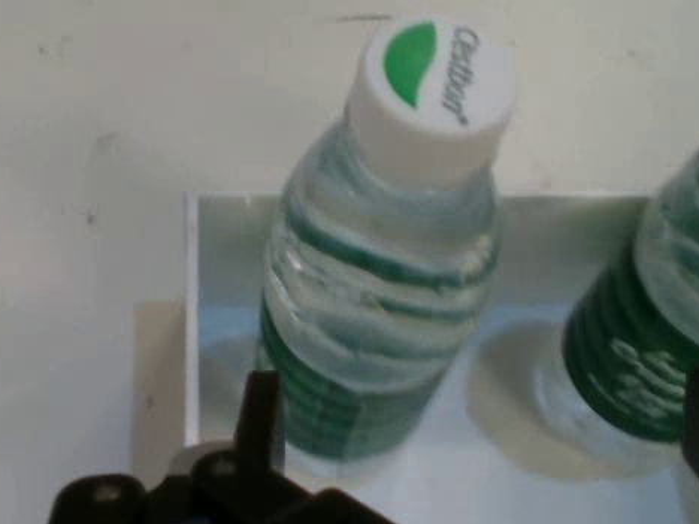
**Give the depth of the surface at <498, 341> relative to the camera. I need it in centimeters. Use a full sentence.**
Along the camera's viewing axis, the surface at <498, 341> is 36.5 centimeters out.

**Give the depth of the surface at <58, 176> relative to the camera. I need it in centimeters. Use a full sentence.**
Along the camera's viewing axis, the surface at <58, 176> is 38.2 centimeters out.

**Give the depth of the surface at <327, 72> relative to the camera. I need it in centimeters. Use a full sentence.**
Along the camera's viewing axis, the surface at <327, 72> is 43.0 centimeters out.

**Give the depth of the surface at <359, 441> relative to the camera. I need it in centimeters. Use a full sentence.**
Along the camera's viewing axis, the surface at <359, 441> is 29.5 centimeters out.

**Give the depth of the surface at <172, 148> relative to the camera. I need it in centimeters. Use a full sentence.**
Along the camera's viewing axis, the surface at <172, 148> is 39.6 centimeters out.

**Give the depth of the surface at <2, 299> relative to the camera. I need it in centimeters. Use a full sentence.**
Along the camera's viewing axis, the surface at <2, 299> is 35.0 centimeters out.

